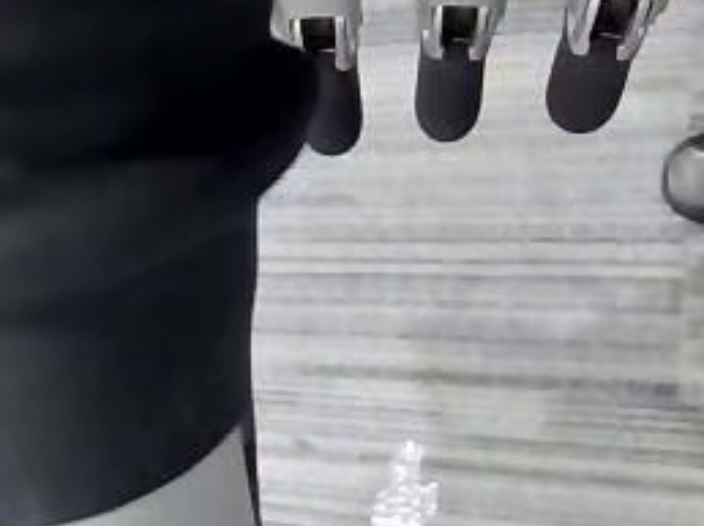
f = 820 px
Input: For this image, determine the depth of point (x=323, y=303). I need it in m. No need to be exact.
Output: Close to 0.65 meters.
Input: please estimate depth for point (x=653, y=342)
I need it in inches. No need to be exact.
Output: Looks like 21 inches.
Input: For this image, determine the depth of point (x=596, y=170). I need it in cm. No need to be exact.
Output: Close to 56 centimeters.
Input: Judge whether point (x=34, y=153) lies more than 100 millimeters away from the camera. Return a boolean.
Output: false
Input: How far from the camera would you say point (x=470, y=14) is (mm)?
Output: I'd estimate 164 millimeters.
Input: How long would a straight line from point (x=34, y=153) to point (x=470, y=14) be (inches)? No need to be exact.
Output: Approximately 5 inches.
